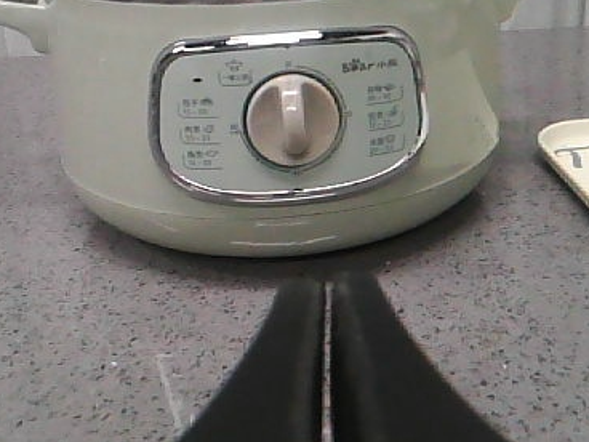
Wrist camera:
In three-dimensional space, how far apart are the spot at pixel (55, 314) and the spot at pixel (180, 410) (inches)? Just the number.
3.7
In this picture, how far from the camera is the spot at pixel (180, 410) (inches)? Just the number.
11.8
What distance separates the spot at pixel (176, 351) from the camera (inches)? Just the number.
13.0
How far from the camera would you say the spot at pixel (55, 314) is (inches)? Just the number.
14.3
So how far away from us is the spot at pixel (162, 47) in this picture (inches)? Just the number.
12.8
The spot at pixel (336, 183) and the spot at pixel (421, 231): which is further from the camera?
spot at pixel (421, 231)
Please compute the straight-line distance between the spot at pixel (162, 47) and the spot at pixel (176, 351). (in inches) Just the number.
4.9
camera to the spot at pixel (2, 276) distance pls
(in inches) Just the number.
15.6
